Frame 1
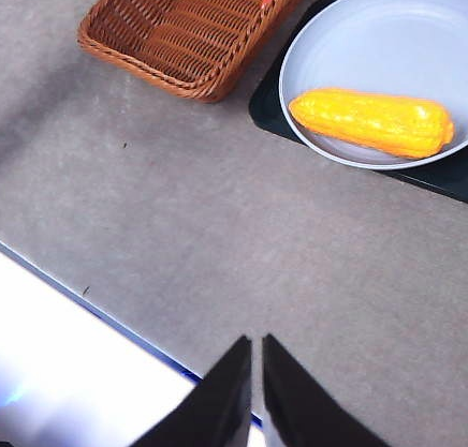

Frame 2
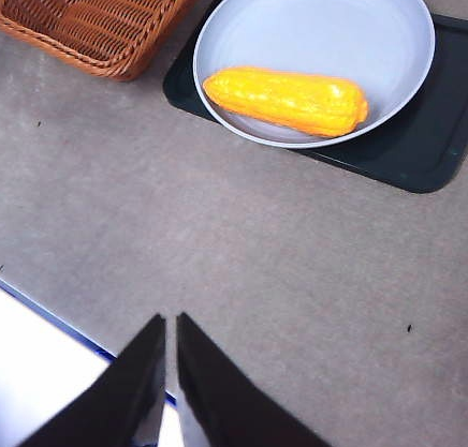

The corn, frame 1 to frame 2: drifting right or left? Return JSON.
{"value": "left"}
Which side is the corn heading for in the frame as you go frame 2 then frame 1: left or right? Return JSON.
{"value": "right"}
